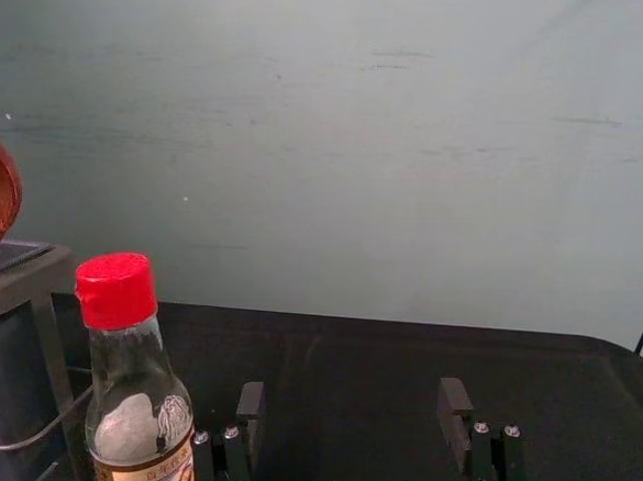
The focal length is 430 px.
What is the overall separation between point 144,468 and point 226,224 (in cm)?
62.7

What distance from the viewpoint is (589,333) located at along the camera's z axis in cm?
78.4

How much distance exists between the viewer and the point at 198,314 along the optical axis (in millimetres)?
486

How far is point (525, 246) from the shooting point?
73.9cm

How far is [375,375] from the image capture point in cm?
39.5

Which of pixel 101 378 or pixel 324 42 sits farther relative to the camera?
pixel 324 42

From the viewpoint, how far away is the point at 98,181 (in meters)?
0.80

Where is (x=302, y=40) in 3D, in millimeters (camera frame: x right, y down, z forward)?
(-29, -312, 665)

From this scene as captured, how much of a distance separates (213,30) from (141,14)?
122 mm

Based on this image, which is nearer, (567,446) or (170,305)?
(567,446)

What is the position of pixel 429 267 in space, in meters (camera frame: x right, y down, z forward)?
(0.193, 0.048, 0.776)

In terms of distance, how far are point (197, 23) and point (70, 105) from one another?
0.912 feet

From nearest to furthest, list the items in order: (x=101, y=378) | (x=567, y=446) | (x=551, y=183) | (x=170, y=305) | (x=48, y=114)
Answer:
(x=101, y=378) < (x=567, y=446) < (x=170, y=305) < (x=551, y=183) < (x=48, y=114)

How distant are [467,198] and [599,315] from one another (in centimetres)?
32.9

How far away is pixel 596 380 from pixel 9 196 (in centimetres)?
46.4

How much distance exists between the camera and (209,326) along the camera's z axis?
46.3cm

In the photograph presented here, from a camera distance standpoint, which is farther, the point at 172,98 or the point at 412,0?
the point at 172,98

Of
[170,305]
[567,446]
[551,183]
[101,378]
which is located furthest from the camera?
[551,183]

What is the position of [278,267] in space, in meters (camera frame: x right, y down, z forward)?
(-0.080, 0.050, 0.815)

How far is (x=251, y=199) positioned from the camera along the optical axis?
30.42 inches

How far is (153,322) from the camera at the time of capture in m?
0.19

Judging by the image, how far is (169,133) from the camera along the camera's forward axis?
74.8 cm

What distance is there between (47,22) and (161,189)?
32.4 centimetres
